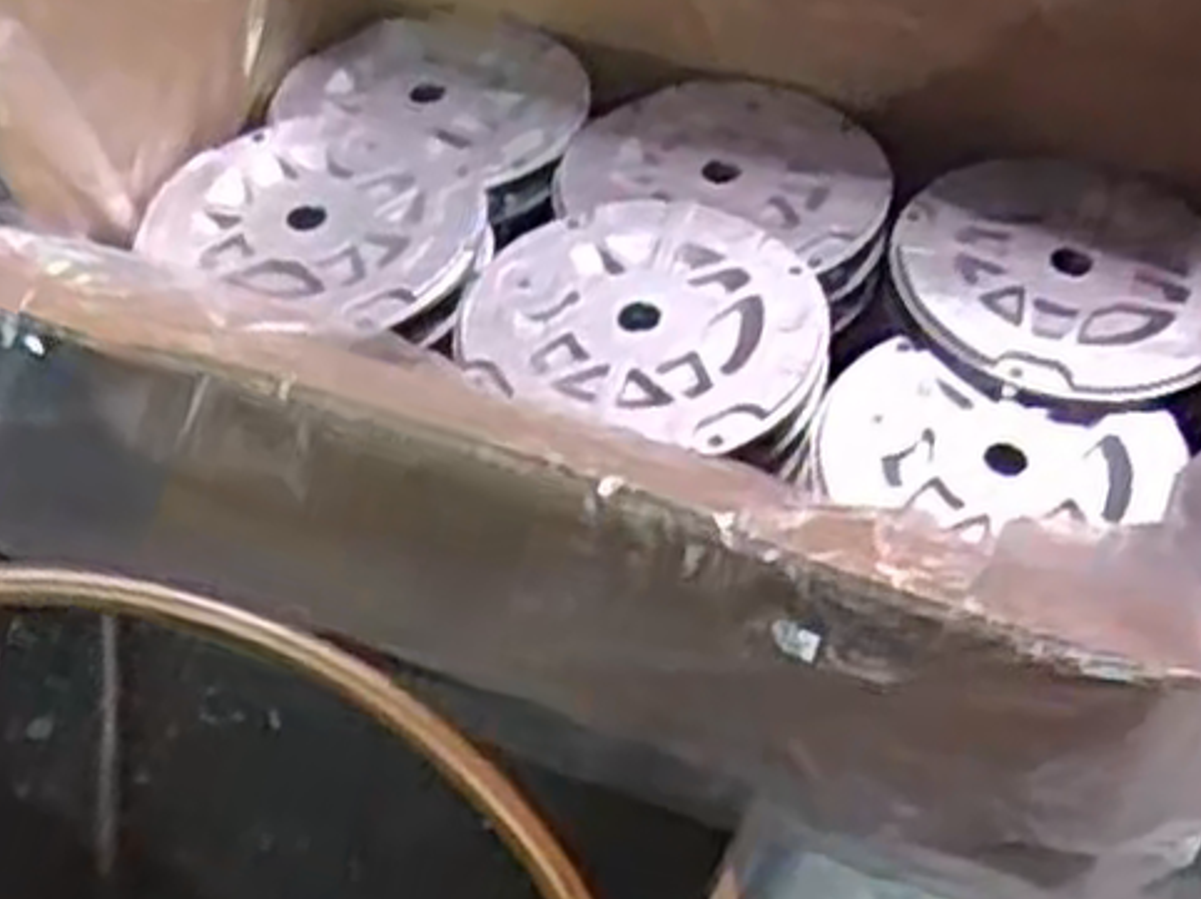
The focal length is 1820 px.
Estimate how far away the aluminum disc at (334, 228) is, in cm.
72.9
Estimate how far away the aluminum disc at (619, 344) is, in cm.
69.5
